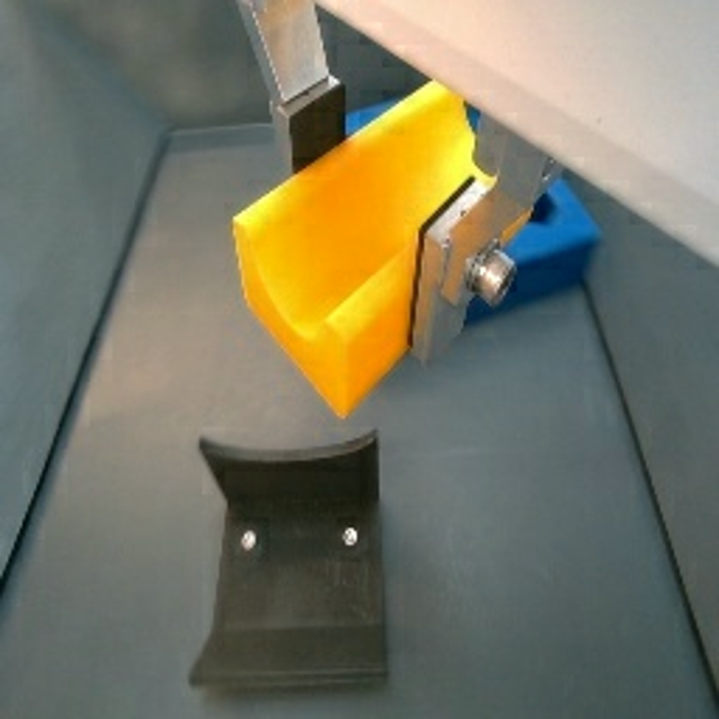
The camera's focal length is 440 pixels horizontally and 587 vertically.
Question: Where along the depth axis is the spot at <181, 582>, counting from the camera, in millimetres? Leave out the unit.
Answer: 324

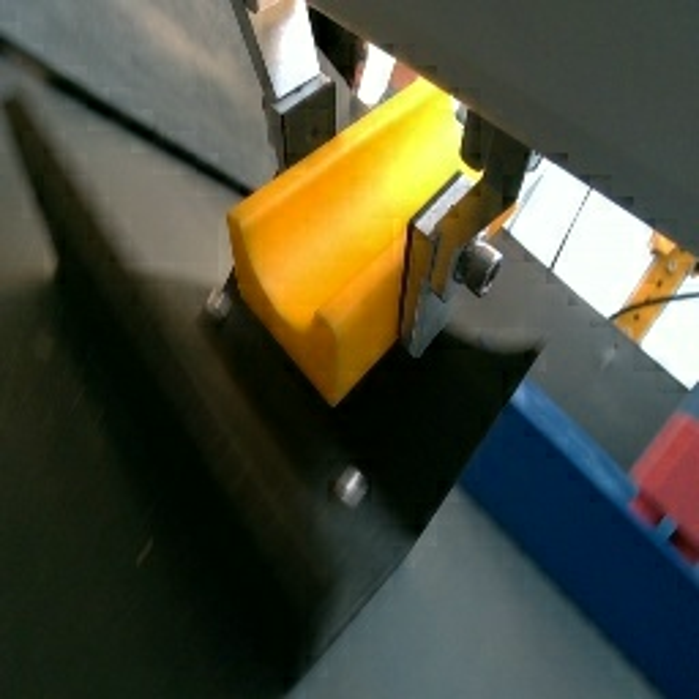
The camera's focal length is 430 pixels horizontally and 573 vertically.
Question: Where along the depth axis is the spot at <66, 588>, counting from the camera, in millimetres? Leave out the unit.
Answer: 76

